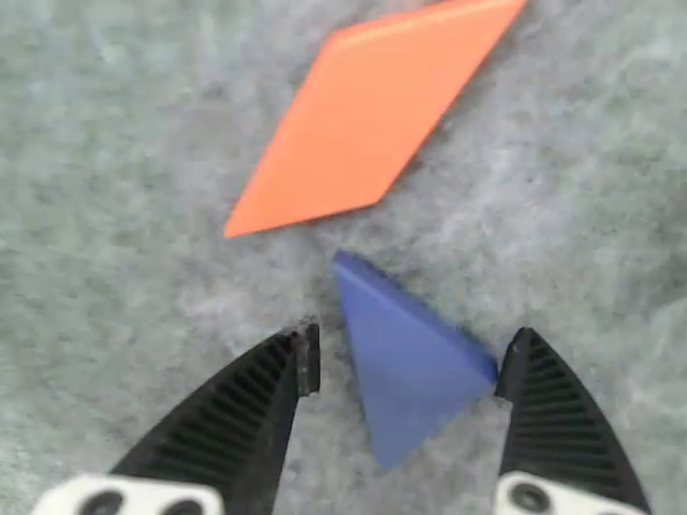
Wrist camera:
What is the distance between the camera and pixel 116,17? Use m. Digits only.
0.100

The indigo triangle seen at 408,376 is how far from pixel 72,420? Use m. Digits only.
0.108

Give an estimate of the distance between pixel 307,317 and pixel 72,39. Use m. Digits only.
0.083

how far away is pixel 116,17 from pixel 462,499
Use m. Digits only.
0.160

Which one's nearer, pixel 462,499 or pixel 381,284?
pixel 381,284

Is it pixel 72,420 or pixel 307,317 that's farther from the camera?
pixel 72,420

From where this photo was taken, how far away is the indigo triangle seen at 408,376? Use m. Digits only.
0.119

